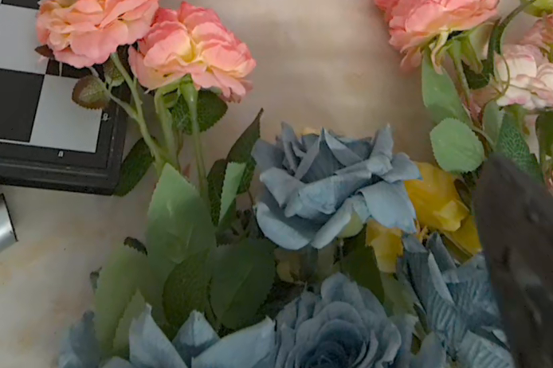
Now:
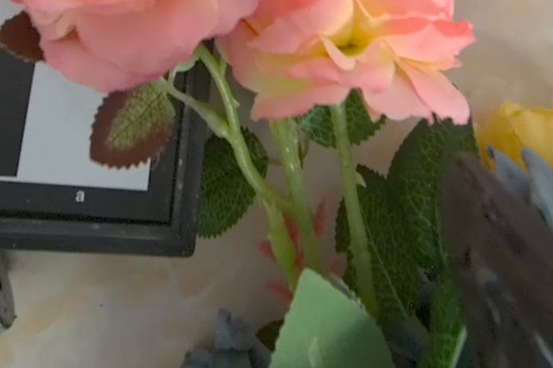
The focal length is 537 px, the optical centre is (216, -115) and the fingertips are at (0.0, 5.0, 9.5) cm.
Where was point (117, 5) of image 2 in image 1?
[85, 28]
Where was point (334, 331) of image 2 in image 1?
[180, 199]
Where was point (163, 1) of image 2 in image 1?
[104, 27]
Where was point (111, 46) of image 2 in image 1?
[82, 48]
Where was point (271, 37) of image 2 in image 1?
[152, 55]
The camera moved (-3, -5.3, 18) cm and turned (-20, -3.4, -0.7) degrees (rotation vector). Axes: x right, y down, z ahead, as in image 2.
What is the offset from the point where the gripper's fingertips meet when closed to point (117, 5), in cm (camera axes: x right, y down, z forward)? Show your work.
Match in image 1: (85, 28)
Lens distortion: small, but non-square pixels can throw off triangulation
Estimated depth ≈ 10.6 cm
Right of the camera ≈ -1.9 cm
Down from the camera ≈ 2.2 cm
From the fingertips = (right, down, depth) - fingertips = (-1.9, 2.2, 10.6) - (0.0, 5.0, 9.5) = (-1.9, -2.8, 1.1) cm
Between the fingers? no
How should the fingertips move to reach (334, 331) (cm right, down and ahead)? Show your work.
Match in image 1: (180, 199)
Lens distortion: small
Corrected for the turn = (180, 199) rotated by (20, 3.4, 0.7) degrees = (212, -18)
Parallax in y = -18 - 331 = -349 px
Pixels from centre = -18 - (-115) = 97 px
Depth = (focal length · move down - pixels from centre · move ahead) / parallax = (537 · (-5.3) - 97 · 18) / (-349) = (-2846.1 - 1746) / (-349) = -4592.1 / (-349) = 13.2 cm
Right of the camera ≈ 2.9 cm
Down from the camera ≈ 10.3 cm
From the fingertips = (right, down, depth) - fingertips = (2.9, 10.3, 13.2) - (0.0, 5.0, 9.5) = (2.9, 5.3, 3.7) cm
Between the fingers? no
